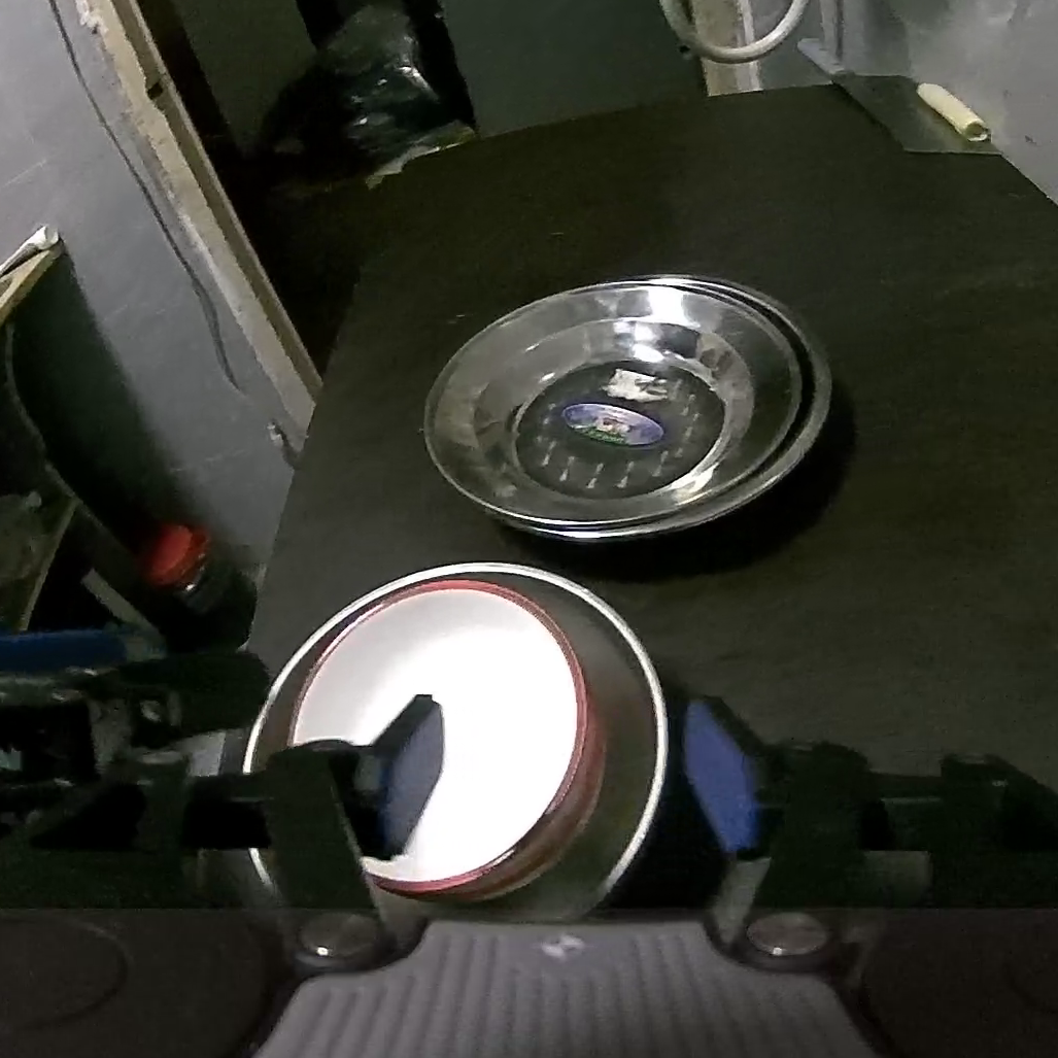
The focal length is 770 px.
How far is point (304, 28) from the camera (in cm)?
168.0
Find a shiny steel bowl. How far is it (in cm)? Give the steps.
Position in the image: (609, 405)
Edges: (424, 435), (802, 376)
Size in the image = √((802 - 424)² + (435 - 376)²) = 383 px
Physical size ≈ 15.9 cm
Distance = focal length × physical size / size in the image = 770 × 15.9 / 383 = 32.0 cm
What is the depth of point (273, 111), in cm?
162.2
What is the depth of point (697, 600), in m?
0.275
